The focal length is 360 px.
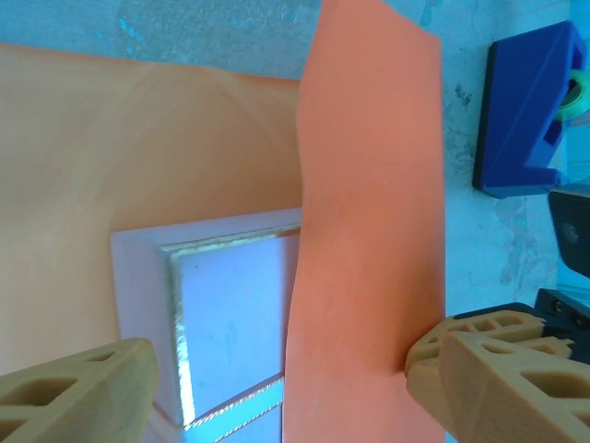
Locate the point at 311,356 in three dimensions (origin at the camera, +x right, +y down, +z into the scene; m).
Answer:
(0.007, 0.050, 0.132)

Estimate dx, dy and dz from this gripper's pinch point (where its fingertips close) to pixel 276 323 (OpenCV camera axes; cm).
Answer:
(-0.6, 0.0, 2.5)

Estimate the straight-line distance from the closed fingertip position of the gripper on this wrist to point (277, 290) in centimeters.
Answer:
2.8

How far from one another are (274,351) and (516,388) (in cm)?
7.4

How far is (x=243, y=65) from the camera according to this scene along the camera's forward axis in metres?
0.184

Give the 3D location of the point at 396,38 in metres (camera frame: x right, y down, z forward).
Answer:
(0.046, -0.079, 0.157)

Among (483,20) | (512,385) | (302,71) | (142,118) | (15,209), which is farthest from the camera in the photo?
(483,20)

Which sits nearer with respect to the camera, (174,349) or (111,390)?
(111,390)

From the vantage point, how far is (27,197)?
13.1 centimetres

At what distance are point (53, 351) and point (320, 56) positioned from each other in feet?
0.502

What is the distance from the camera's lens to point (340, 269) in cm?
13.9

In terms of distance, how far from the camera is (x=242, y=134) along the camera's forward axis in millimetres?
187

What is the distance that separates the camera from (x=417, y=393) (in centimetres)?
15.6

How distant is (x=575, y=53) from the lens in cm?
32.8

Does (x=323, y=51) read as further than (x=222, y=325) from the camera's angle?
Yes

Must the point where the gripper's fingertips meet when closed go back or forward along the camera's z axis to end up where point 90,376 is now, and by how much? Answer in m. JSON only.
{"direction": "back", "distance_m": 0.023}

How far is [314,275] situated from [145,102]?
10.4 cm

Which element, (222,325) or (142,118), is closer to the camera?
(222,325)

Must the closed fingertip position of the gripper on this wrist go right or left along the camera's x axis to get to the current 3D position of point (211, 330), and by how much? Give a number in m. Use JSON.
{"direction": "left", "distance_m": 0.024}

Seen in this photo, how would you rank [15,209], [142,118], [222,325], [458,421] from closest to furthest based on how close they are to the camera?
1. [458,421]
2. [222,325]
3. [15,209]
4. [142,118]

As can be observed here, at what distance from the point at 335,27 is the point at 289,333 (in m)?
0.115

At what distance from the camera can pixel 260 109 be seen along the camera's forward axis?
193 millimetres

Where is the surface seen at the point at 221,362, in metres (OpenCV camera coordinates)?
(-0.021, 0.042, 0.106)

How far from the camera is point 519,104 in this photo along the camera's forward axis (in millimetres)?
330

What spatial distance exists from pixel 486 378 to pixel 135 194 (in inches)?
5.59

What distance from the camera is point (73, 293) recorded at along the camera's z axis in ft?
0.466

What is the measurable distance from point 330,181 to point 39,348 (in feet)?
0.421
